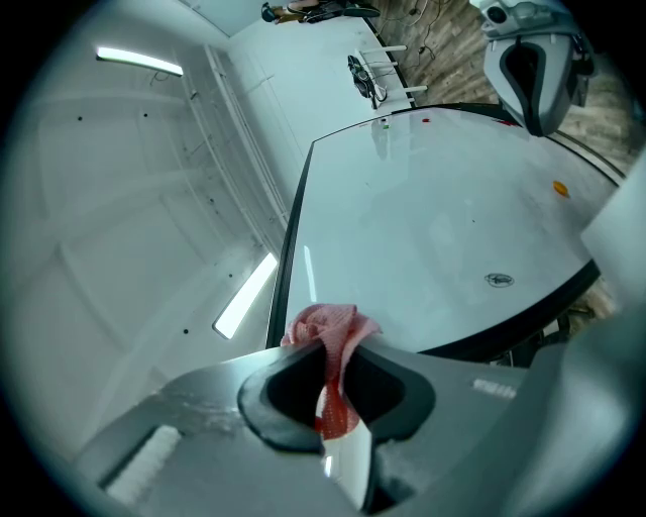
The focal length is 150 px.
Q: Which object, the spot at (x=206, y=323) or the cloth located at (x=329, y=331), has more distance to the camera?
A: The spot at (x=206, y=323).
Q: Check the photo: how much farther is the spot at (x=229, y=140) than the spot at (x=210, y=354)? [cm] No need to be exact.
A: Around 58 centimetres.
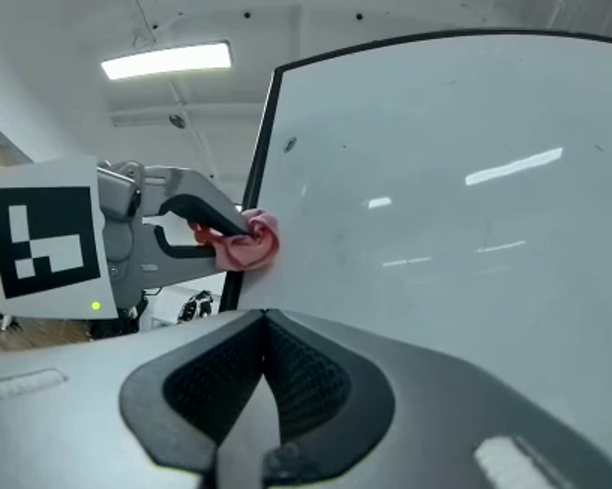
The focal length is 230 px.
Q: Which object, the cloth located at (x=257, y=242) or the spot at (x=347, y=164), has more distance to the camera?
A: The spot at (x=347, y=164).
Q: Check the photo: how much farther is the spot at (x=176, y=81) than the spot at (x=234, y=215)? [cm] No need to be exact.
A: Around 181 centimetres.
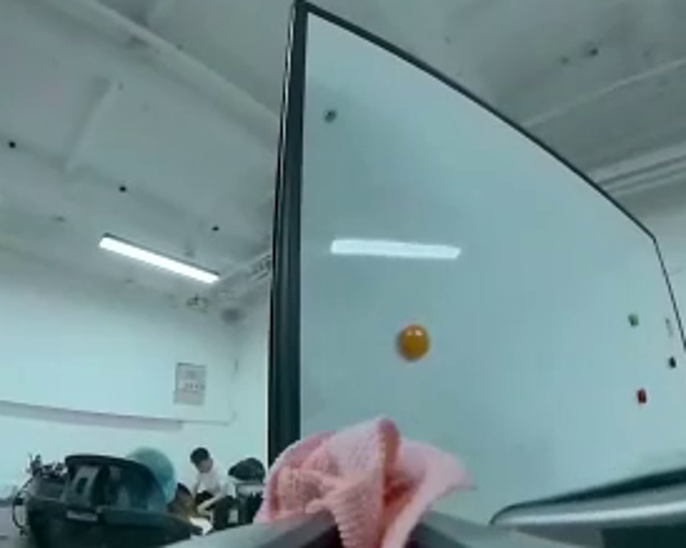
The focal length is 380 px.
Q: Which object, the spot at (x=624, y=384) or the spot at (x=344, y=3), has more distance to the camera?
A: The spot at (x=344, y=3).
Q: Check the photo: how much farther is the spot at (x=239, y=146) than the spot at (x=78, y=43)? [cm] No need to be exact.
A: Around 109 centimetres.
